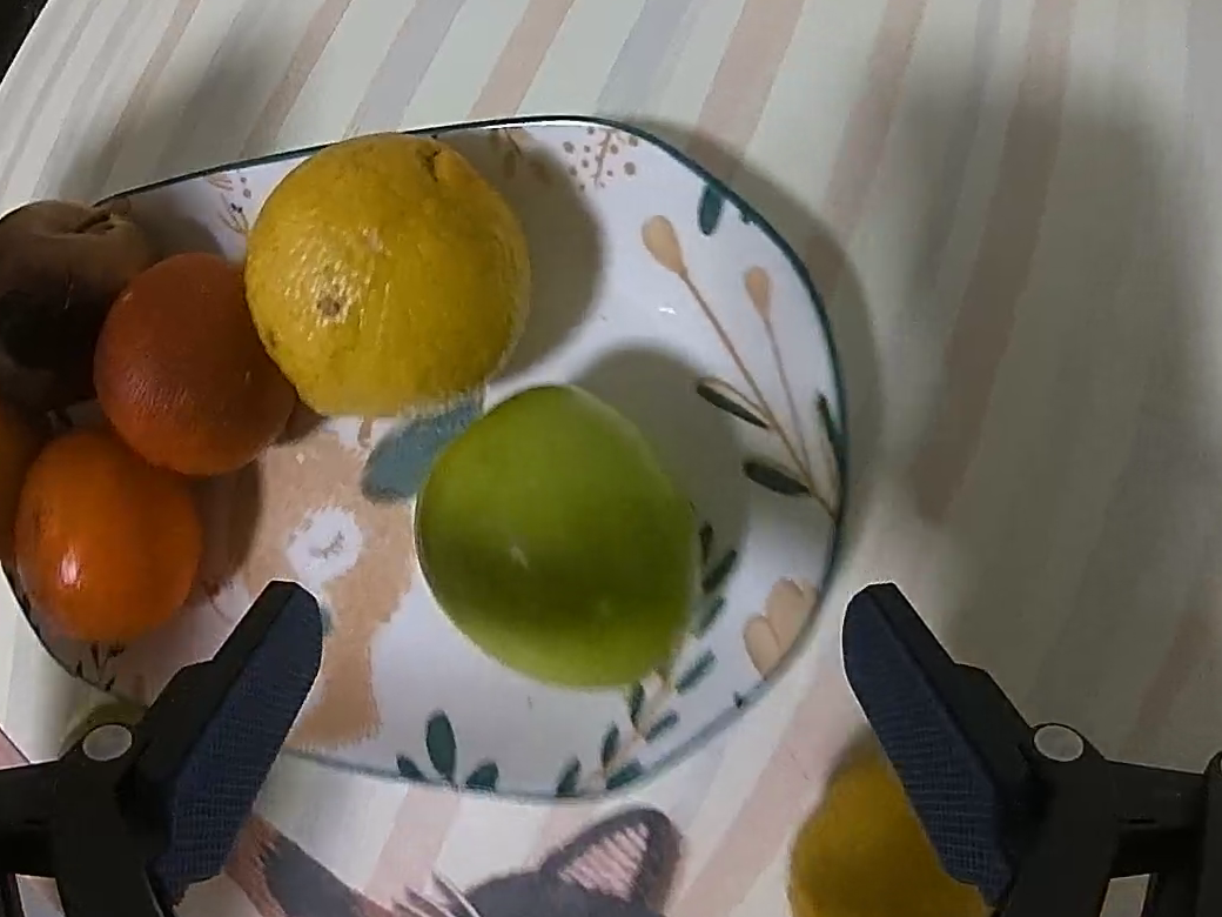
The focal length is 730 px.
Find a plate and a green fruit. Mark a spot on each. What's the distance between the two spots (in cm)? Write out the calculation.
Plate: pixel (672, 302), depth: about 16.9 cm
Green fruit: pixel (555, 536), depth: about 12.2 cm
Difference across the image: about 5.3 cm
Depth difference = 16.9 - 12.2 = 4.7 cm
Distance = sqrt(difference across the image^2 + depth difference^2) = sqrt(5.3^2 + 4.7^2) = 7.1 cm
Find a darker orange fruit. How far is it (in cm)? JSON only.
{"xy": [188, 382], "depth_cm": 15.1}
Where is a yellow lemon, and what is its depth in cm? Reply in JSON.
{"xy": [874, 902], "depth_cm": 10.8}
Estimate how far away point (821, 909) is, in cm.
11.7
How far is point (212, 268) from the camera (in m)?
0.160
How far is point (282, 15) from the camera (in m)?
0.224
